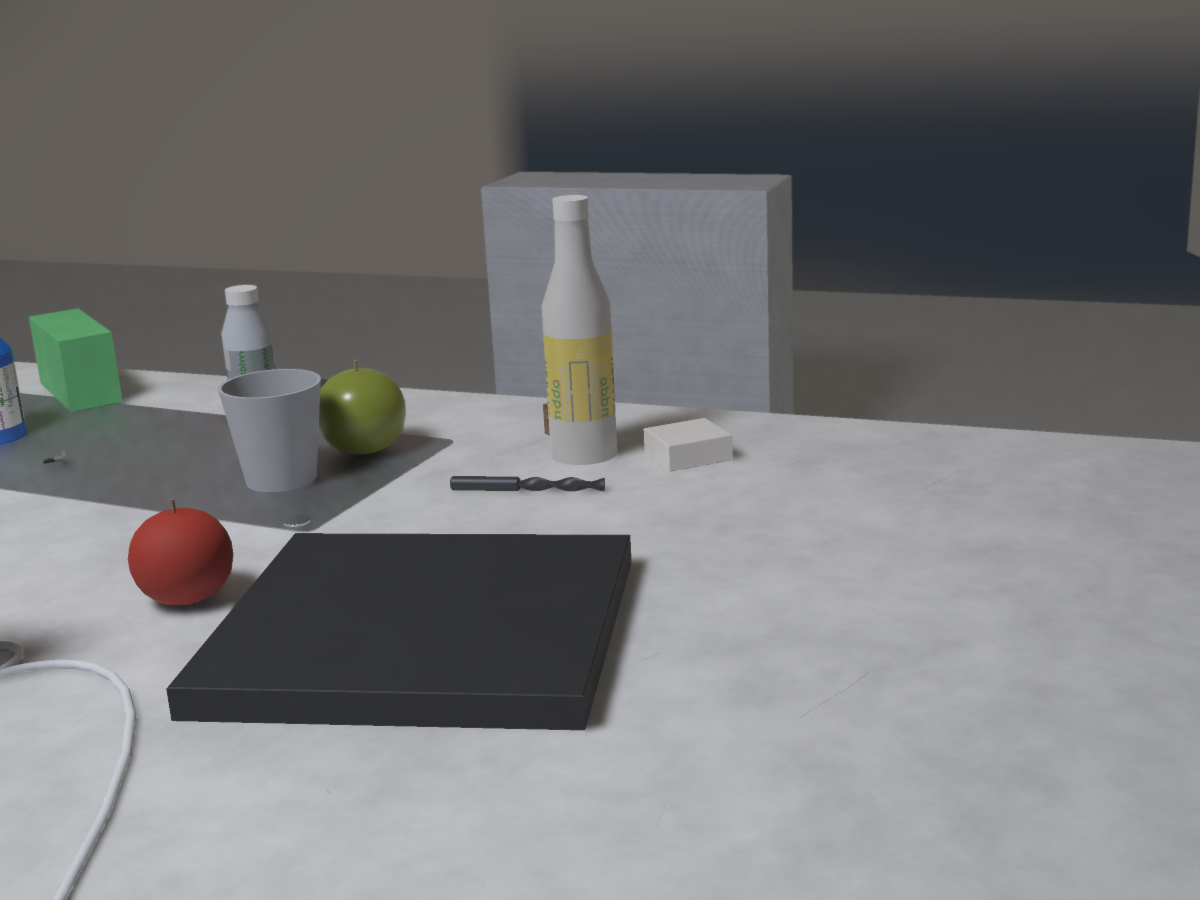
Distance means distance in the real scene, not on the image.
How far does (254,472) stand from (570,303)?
308 millimetres

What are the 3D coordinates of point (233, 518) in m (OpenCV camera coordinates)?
(-0.303, 0.057, 1.262)

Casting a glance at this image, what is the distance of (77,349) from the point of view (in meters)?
1.558

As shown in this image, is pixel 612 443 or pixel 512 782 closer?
pixel 512 782

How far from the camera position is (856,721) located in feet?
2.953

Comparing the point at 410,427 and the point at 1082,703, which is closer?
the point at 1082,703

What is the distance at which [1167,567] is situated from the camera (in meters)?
1.083

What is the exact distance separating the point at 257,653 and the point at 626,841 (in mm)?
301

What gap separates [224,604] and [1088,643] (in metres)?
0.598

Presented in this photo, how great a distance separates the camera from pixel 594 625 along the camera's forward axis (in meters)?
0.985

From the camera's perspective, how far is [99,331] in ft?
5.163

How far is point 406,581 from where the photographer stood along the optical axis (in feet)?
3.500

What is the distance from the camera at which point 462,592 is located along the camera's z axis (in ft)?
3.426

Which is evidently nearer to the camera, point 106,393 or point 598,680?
point 598,680

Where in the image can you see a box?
[688, 444]

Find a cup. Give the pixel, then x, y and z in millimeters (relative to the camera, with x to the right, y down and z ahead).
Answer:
(274, 426), at (-275, -20, 1288)

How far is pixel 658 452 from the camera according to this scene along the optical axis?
1335mm

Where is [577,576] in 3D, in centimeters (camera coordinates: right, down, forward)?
(-1.6, 8.8, 106.0)

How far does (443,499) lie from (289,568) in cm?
21.0
